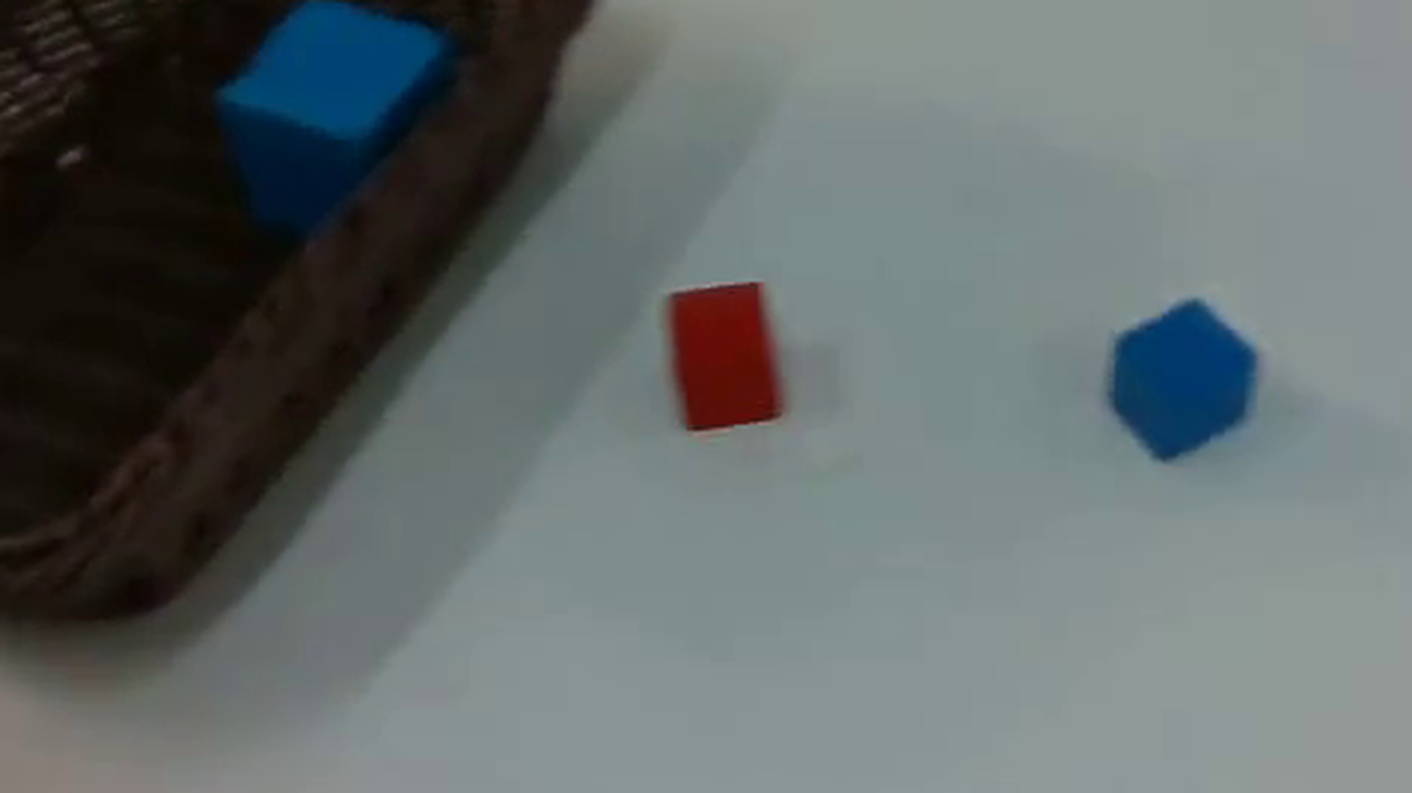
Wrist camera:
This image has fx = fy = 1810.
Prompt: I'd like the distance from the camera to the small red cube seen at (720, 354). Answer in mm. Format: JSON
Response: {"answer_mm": 505}

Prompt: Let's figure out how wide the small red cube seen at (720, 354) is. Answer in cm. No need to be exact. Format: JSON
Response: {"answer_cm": 3}

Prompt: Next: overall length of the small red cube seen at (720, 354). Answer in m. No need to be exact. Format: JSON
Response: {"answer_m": 0.04}

